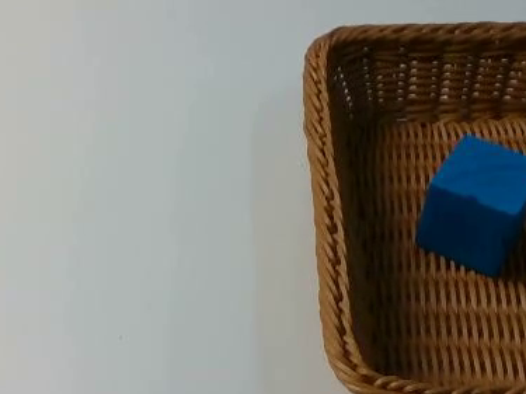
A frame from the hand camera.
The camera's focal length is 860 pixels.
For a two-finger grasp, how wide is the cube seen at column 480, row 205? No need to be exact.

about 5 cm

